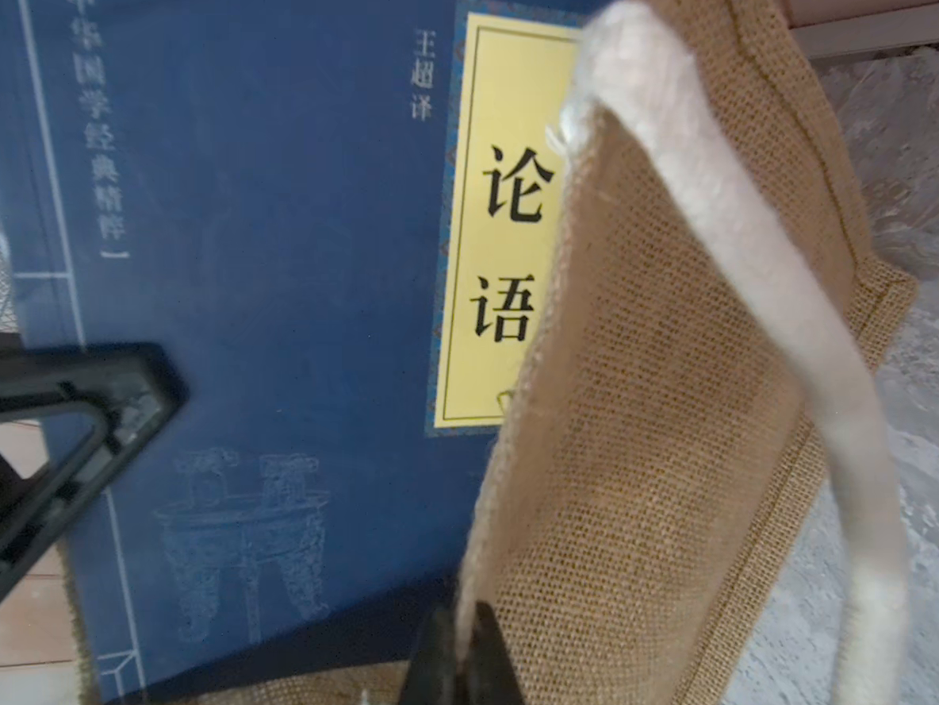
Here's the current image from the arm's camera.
Verify: TCP axis passes within 2 inches of the yellow title label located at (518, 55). Answer: no
Tell me the horizontal and vertical moves to align the end effector with the book. Answer: left by 1.5 inches, up by 3.3 inches
how far forward must the claw go to be level with the book Answer: around 1.7 inches
How far back from the lens is the yellow title label? Answer: around 4.3 inches
